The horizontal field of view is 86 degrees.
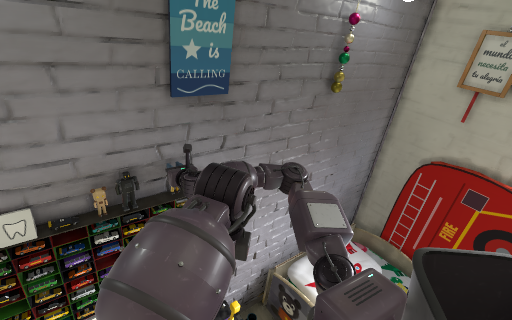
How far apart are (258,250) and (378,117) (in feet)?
3.810

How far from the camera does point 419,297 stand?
1.603ft

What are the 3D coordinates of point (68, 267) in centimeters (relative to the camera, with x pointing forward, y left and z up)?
(91.2, 62.2, -35.7)

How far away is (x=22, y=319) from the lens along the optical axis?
0.900 meters

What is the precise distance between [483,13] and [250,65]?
52.95 inches

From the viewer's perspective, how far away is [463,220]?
1.647 metres

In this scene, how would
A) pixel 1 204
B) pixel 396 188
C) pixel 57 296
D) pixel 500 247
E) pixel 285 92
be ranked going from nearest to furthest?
pixel 1 204, pixel 57 296, pixel 285 92, pixel 500 247, pixel 396 188

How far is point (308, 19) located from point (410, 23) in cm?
81.9

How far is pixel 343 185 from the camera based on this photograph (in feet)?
6.440

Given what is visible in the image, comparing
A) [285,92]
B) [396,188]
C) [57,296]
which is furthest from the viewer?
[396,188]

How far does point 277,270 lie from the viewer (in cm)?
178.6

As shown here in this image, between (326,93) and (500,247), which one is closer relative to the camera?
(326,93)

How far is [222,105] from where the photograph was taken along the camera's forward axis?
1.047 meters

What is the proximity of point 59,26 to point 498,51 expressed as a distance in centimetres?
189.6

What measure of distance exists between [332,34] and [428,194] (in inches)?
48.44

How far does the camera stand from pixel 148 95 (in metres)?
0.866

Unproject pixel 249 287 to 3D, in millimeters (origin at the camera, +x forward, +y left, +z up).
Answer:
(1803, 43, -836)

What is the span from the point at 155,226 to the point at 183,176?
573 mm

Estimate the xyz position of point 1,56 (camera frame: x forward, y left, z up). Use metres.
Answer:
(0.628, 0.581, 0.236)

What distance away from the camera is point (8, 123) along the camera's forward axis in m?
0.692

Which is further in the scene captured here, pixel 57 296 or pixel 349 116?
pixel 349 116

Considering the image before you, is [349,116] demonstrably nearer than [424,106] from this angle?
Yes

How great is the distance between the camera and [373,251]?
2.171 m
